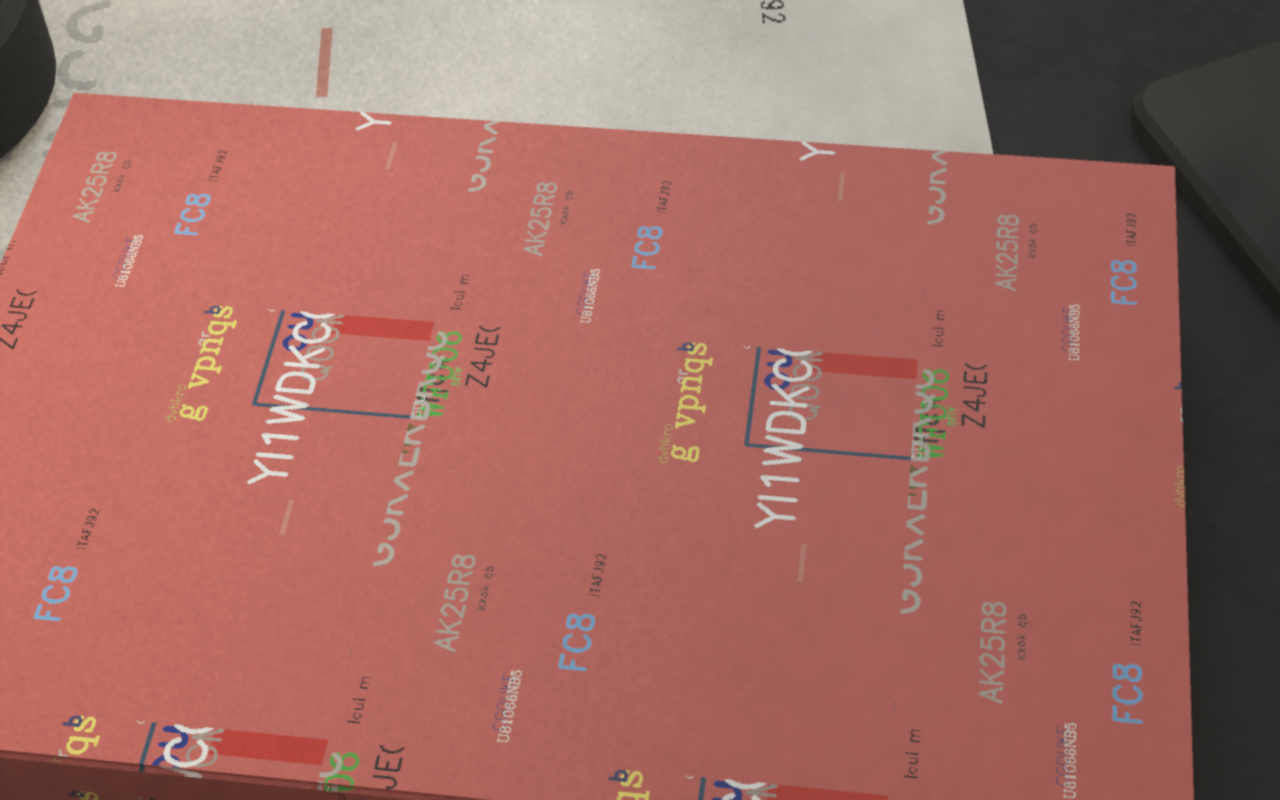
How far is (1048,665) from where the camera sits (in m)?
0.392

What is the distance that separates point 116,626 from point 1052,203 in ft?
0.694

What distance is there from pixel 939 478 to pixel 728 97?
0.153 meters

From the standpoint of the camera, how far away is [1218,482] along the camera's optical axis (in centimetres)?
45.9

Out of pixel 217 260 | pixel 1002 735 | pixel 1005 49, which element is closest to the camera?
pixel 1002 735

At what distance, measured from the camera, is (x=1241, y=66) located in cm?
52.7

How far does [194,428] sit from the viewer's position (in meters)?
0.433

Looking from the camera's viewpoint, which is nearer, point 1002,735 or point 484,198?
point 1002,735

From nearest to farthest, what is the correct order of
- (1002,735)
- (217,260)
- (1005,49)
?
(1002,735) < (217,260) < (1005,49)

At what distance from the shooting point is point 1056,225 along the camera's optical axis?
0.460 metres

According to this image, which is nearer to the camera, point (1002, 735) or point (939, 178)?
point (1002, 735)

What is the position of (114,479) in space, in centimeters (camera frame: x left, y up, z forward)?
(10.3, -1.6, 42.6)

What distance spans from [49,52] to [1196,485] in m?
0.296

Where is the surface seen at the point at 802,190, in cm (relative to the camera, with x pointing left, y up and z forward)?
(-3.5, 4.5, 46.9)

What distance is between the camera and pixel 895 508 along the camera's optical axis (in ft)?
1.361

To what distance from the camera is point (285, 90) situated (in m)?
0.545

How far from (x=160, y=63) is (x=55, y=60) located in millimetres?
26

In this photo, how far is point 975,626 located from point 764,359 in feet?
0.244

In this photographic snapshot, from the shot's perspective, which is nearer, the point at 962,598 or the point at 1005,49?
the point at 962,598

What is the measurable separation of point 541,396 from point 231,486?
0.208 feet

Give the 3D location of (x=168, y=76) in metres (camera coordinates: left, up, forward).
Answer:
(0.119, 0.082, 0.550)

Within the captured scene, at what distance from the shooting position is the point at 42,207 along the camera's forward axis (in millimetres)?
474

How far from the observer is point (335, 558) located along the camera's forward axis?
16.22 inches
